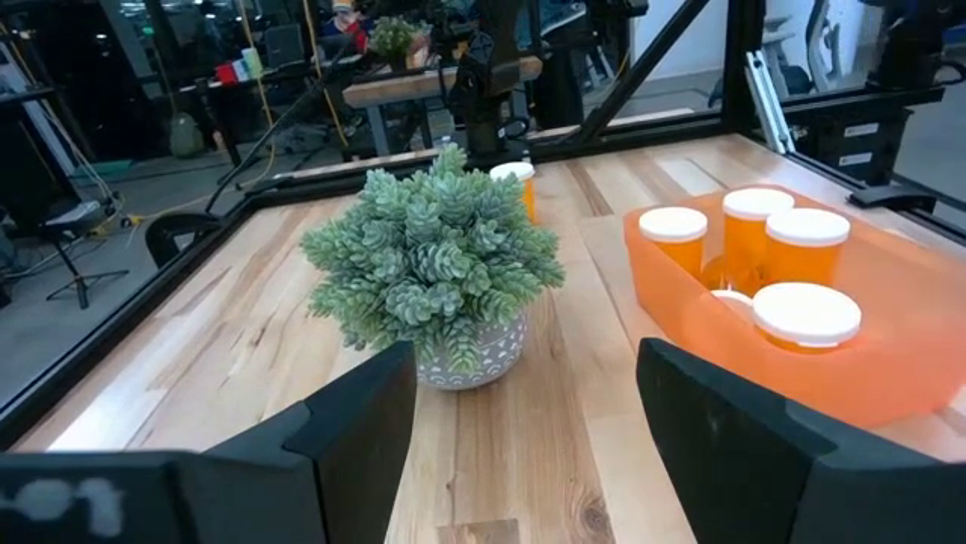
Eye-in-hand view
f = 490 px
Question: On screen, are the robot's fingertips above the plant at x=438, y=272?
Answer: nope

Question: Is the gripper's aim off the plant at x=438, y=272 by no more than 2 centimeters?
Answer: nope

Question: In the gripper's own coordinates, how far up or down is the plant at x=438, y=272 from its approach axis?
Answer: down by 2.9 centimeters

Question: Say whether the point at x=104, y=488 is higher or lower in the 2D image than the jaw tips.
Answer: lower

